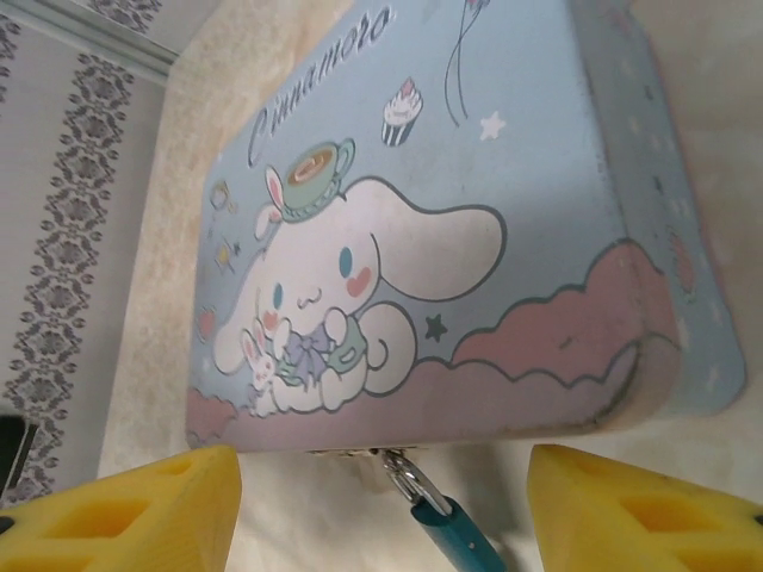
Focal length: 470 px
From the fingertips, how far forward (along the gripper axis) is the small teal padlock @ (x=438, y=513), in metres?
Around 0.030 metres forward.
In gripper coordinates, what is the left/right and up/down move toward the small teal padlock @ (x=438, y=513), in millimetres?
You'd move 17 millimetres right and 51 millimetres down.
